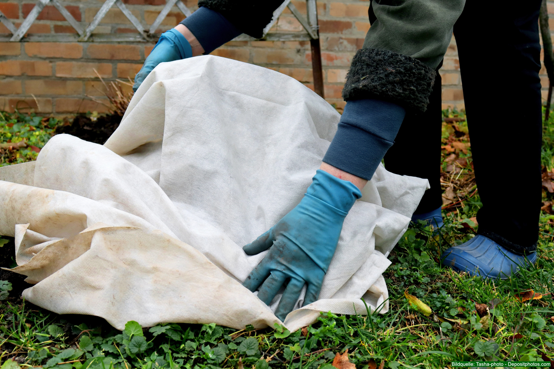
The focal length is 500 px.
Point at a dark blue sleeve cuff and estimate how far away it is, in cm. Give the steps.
Location: (364, 135)
Opposite edges: (340, 169), (388, 102)
Span in the image = sqrt((388 - 340)^2 + (169 - 102)^2) = 82 px
Real span: about 12.3 cm
Depth = focal length * real span / span in the image = 500 * 12.3 / 82 = 75.0 cm
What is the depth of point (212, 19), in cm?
102.4
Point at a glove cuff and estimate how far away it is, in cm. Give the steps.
Location: (333, 190)
Opposite edges: (312, 180), (356, 200)
Span in the image = sqrt((356 - 312)^2 + (200 - 180)^2) = 48 px
Real span: about 7.2 cm
Depth = focal length * real span / span in the image = 500 * 7.2 / 48 = 75.0 cm
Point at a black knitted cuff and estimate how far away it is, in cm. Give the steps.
Location: (389, 79)
Opposite edges: (349, 71), (432, 86)
Span in the image = sqrt((432 - 349)^2 + (86 - 71)^2) = 84 px
Real span: about 12.3 cm
Depth = focal length * real span / span in the image = 500 * 12.3 / 84 = 73.2 cm
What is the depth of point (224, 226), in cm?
80.0
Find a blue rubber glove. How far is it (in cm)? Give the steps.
Location: (302, 244)
Opposite edges: (266, 303), (341, 179)
Span in the image = sqrt((341 - 266)^2 + (303 - 179)^2) = 145 px
Real span: about 21.5 cm
Depth = focal length * real span / span in the image = 500 * 21.5 / 145 = 74.1 cm
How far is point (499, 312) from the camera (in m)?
0.771
